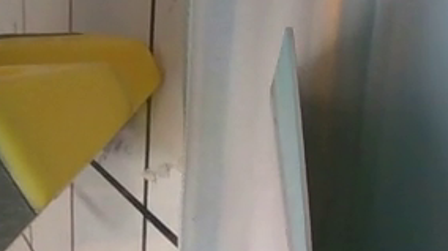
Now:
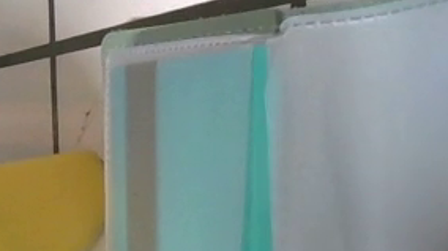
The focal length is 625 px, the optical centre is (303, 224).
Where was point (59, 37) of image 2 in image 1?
out of view
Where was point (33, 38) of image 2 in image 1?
out of view
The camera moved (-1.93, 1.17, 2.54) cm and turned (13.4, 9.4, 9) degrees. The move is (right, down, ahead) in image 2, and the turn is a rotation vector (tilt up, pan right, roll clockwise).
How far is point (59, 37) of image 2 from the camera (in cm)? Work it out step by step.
In image 1: out of view, so can't triangulate
Depth by eye: about 17.5 cm
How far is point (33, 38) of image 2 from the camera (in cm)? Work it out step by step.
In image 1: out of view, so can't triangulate
Depth by eye: about 18.7 cm
